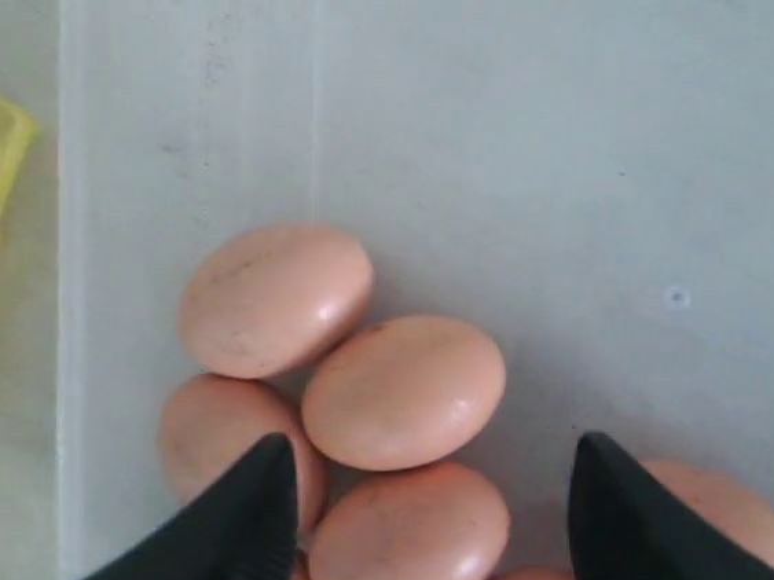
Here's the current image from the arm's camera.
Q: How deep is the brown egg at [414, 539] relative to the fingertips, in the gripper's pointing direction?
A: The forward distance from the fingertips along the gripper's axis to the brown egg at [414, 539] is 3.2 centimetres.
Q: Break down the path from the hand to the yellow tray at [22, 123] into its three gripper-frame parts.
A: Along the gripper's own axes, the yellow tray is offset from the fingertips by 12.9 centimetres to the left, 4.9 centimetres up and 12.2 centimetres forward.
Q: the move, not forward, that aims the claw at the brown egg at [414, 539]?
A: Before approaching the brown egg at [414, 539], the arm must first move 0.5 centimetres to the left and 3.9 centimetres down.
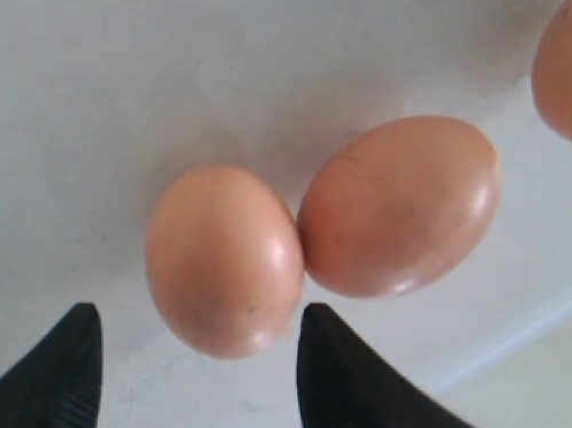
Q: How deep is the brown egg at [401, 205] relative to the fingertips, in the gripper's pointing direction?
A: The forward distance from the fingertips along the gripper's axis to the brown egg at [401, 205] is 2.9 centimetres.
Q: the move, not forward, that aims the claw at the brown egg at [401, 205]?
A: Before approaching the brown egg at [401, 205], the arm must first move 4.9 centimetres to the right and 2.0 centimetres up.
